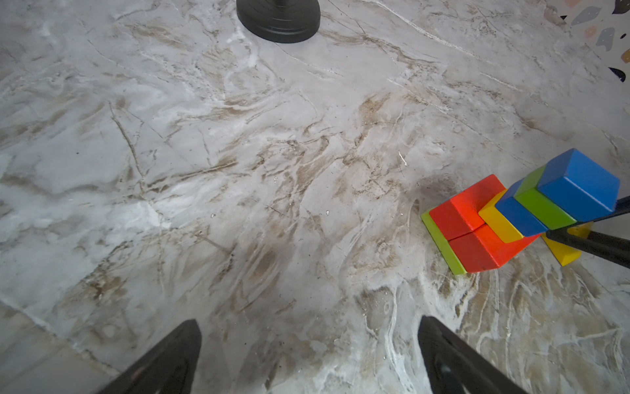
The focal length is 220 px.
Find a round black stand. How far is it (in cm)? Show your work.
Pixel: (283, 21)
Edge pixels: (241, 21), (319, 21)
Span in the image = 319 − 241 = 78 px
Physical span ≈ 10.4 cm
Depth = focal length × physical span ÷ span in the image = 220 × 10.4 ÷ 78 = 29.3 cm
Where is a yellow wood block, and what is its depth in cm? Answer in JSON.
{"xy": [565, 253], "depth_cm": 22.7}
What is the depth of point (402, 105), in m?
0.283
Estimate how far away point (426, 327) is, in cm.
8.9
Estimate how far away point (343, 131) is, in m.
0.253
